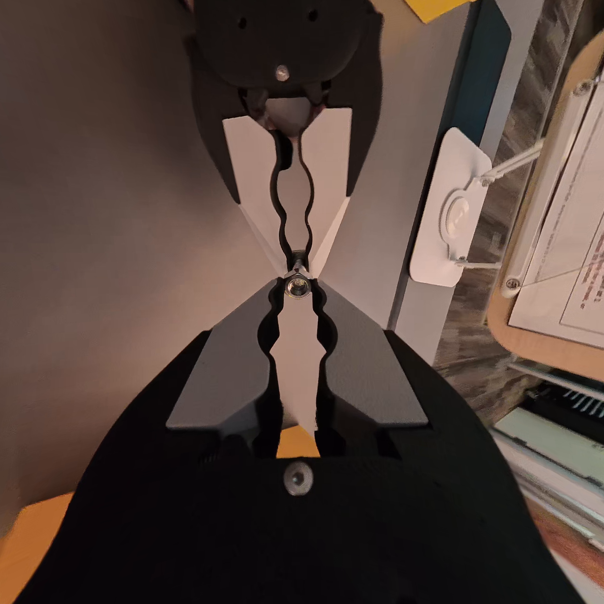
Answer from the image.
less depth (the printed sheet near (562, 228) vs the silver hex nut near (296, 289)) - the silver hex nut
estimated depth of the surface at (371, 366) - 8cm
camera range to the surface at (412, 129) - 33cm
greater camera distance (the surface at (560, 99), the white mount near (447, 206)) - the white mount near (447, 206)
